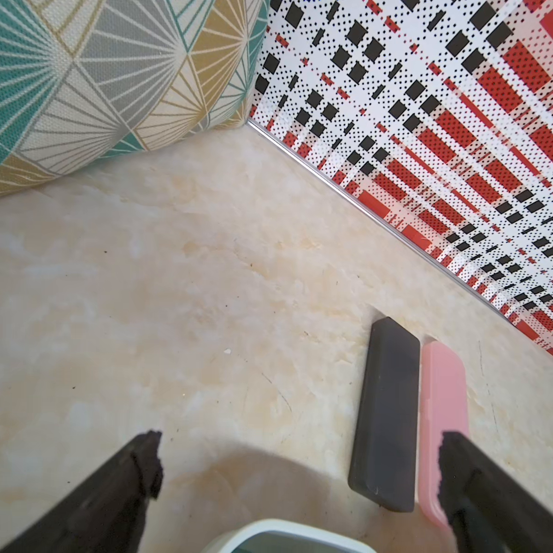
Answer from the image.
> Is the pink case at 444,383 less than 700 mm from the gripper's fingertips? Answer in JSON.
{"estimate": true}
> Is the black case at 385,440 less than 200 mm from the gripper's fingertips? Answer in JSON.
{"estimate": false}
